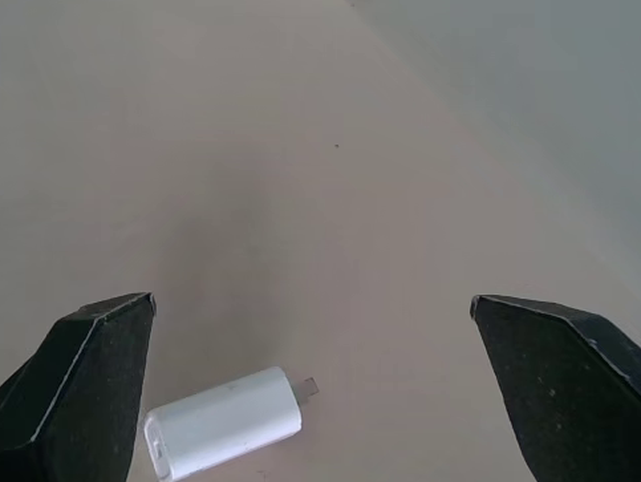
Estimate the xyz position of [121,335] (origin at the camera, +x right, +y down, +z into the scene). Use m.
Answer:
(-0.032, 0.015, 0.082)

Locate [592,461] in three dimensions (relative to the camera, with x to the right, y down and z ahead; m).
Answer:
(0.036, 0.029, 0.072)

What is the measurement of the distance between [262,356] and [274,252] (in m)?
0.040

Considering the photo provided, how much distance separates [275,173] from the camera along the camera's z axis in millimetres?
216

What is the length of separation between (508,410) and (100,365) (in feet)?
0.225

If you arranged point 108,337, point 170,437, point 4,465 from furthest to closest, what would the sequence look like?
point 170,437 → point 108,337 → point 4,465

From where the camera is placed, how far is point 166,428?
0.466 ft

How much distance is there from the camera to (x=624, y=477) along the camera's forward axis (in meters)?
0.067

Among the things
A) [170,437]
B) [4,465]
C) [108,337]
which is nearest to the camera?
[4,465]

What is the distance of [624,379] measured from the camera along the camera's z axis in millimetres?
68

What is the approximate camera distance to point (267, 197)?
8.19 inches

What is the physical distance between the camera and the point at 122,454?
0.259 ft

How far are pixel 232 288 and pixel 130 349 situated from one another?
0.317 feet

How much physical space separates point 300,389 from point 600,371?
117 mm

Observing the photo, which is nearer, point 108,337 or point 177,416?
point 108,337

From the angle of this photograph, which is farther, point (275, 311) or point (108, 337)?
point (275, 311)

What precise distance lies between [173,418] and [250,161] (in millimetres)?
109

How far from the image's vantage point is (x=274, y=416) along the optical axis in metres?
0.153

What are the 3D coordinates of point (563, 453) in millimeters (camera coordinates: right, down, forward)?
(35, 31, 77)

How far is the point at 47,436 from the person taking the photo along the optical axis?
0.183 feet

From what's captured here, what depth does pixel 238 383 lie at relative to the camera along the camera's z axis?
0.514ft

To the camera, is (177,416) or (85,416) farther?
(177,416)

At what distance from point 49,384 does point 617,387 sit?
7.1 cm
